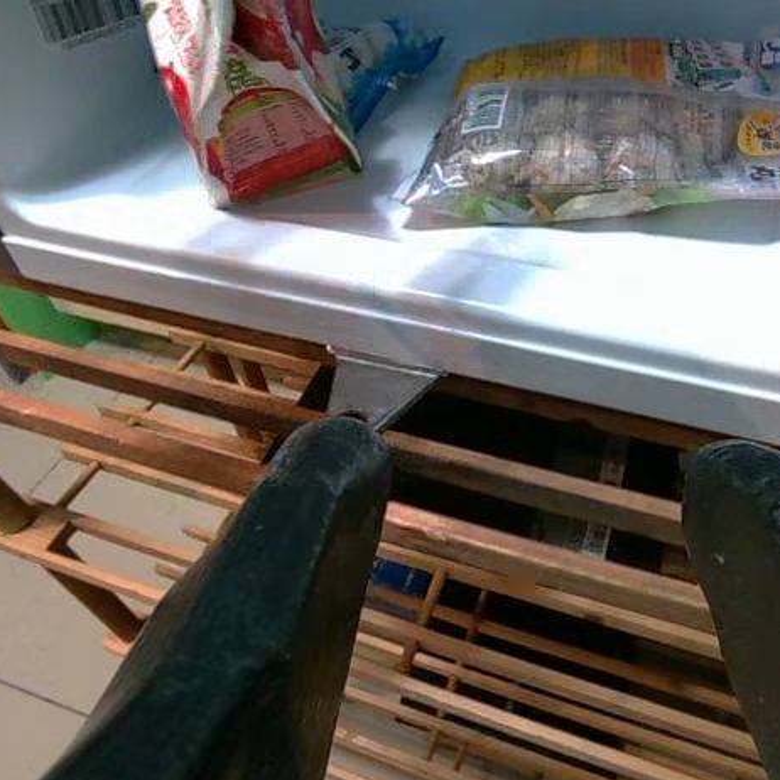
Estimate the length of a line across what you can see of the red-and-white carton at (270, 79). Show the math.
True span: about 7.0 cm
Opposite edges: (171, 106), (336, 62)
Span in the image = sqrt((336 - 171)^2 + (106 - 62)^2) = 171 px
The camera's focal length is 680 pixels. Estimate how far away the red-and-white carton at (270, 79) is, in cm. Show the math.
Depth = focal length * true span / span in the image = 680 * 7.0 / 171 = 27.8 cm
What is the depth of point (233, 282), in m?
0.270
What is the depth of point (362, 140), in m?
0.315
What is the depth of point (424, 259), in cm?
25.9
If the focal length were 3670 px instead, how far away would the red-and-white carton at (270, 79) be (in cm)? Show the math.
Depth = focal length * true span / span in the image = 3670 * 7.0 / 171 = 150.2 cm
